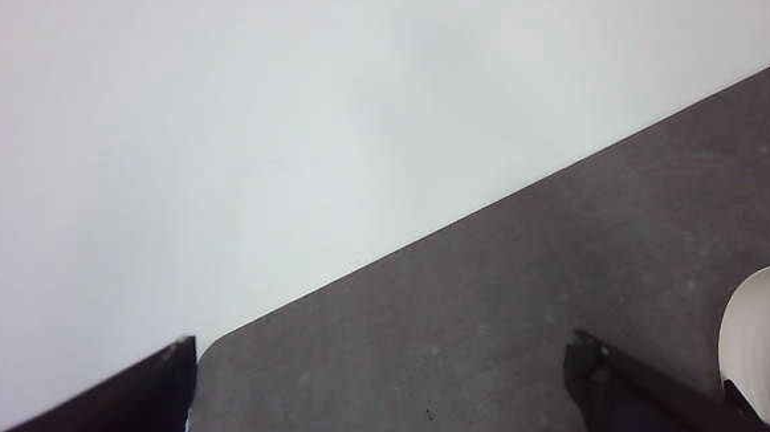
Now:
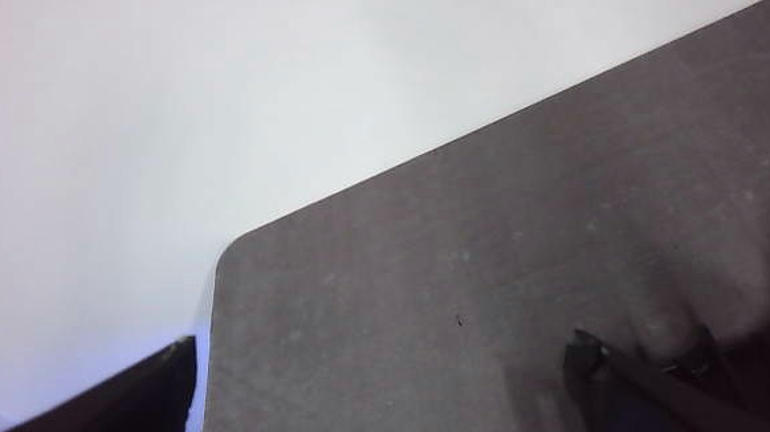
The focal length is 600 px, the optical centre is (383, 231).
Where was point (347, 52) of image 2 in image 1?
[316, 164]
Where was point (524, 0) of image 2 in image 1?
[474, 114]
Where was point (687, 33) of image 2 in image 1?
[627, 136]
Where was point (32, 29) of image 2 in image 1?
[23, 155]
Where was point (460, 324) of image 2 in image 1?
[430, 419]
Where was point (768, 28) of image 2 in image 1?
[698, 129]
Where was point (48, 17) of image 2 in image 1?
[38, 144]
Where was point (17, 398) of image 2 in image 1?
out of view
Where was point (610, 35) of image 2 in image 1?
[556, 140]
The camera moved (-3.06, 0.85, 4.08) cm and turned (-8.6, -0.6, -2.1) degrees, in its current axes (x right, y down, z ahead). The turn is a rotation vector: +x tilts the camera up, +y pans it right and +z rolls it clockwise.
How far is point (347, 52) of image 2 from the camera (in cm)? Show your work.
In image 1: (316, 164)
Lens distortion: small
Without the rotation = (316, 164) rotated by (8.6, 0.6, 2.1) degrees = (325, 68)
Disparity in x = 325 - 347 = -22 px
Pixels from centre = 325 - 383 = -58 px
Depth = (focal length * move right - pixels from centre * move ahead) / disparity = (600 * (-3.06) - (-58) * 4.08) / (-22) = (-1836 - (-236.64)) / (-22) = -1599.36 / (-22) = 72.7 cm
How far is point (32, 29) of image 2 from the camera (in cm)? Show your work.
In image 1: (23, 155)
Lens distortion: small
Without the rotation = (23, 155) rotated by (8.6, 0.6, 2.1) degrees = (25, 48)
Disparity in y = 48 - 29 = 19 px
Pixels from centre = 48 - 231 = -183 px
Depth = (focal length * move down - pixels from centre * move ahead) / disparity = (600 * 0.85 - (-183) * 4.08) / 19 = (510 - (-746.64)) / 19 = 1256.64 / 19 = 66.1 cm
